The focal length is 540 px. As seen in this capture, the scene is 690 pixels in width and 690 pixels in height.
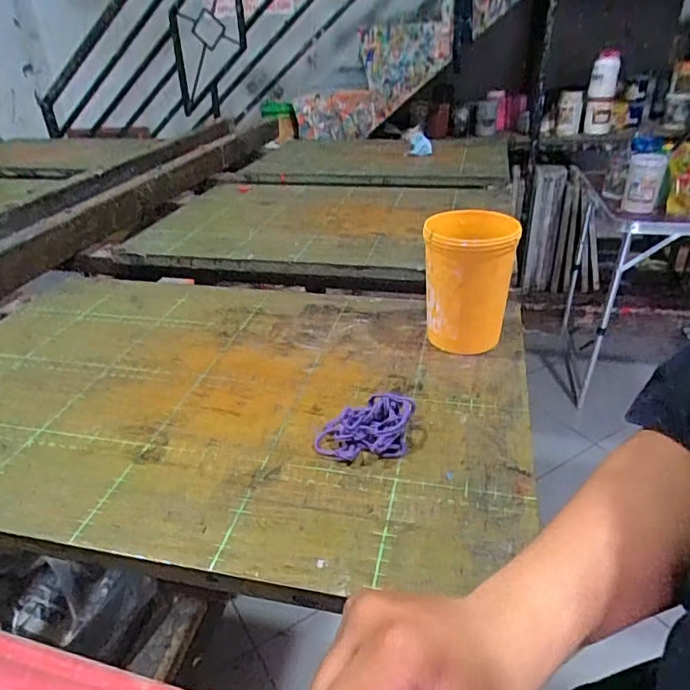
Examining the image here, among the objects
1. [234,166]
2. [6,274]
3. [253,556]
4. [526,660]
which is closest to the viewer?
[526,660]

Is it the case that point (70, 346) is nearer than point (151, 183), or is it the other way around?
point (70, 346)

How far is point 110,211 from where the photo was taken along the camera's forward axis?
1.023m

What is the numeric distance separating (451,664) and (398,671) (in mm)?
21

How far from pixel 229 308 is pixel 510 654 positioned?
0.527m

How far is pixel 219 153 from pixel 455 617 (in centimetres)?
141.0

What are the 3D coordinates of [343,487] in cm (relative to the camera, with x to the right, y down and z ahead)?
(-0.1, 10.5, 40.1)

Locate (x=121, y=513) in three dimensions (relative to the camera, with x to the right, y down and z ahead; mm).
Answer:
(-159, 120, 387)

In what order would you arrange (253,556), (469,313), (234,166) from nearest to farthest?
(253,556), (469,313), (234,166)

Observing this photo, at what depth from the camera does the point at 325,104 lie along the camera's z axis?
2615mm

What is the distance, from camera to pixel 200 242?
896 mm

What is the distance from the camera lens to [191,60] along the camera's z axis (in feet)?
8.239

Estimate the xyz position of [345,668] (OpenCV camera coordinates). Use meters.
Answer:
(0.000, 0.123, 0.208)

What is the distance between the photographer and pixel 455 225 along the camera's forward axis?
564 millimetres

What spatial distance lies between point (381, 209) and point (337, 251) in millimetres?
225

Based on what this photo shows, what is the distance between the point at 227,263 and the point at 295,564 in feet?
1.877

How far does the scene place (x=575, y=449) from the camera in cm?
190.2

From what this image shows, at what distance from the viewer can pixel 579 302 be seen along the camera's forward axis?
8.869ft

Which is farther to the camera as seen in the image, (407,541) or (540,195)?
(540,195)

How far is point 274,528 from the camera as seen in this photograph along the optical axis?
0.370 m

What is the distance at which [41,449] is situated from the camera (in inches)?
17.89

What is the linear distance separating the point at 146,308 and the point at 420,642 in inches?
22.56

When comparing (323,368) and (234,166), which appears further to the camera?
(234,166)
